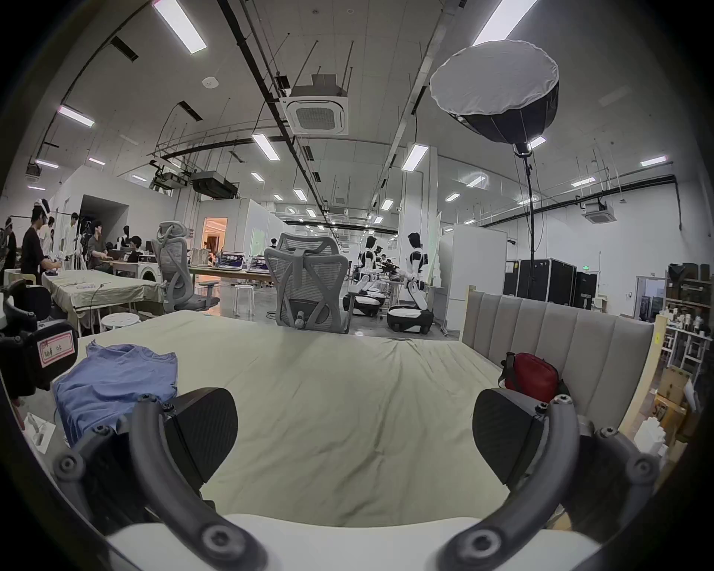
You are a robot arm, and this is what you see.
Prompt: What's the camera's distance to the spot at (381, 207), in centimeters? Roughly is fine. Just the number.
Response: 744

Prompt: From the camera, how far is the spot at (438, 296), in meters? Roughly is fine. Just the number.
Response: 3.65

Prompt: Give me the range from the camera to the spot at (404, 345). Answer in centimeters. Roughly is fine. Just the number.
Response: 117

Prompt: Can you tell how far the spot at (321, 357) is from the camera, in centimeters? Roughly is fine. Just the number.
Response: 90

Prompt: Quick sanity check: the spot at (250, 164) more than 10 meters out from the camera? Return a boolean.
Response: False

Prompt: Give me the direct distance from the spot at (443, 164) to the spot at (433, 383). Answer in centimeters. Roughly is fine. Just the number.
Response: 728

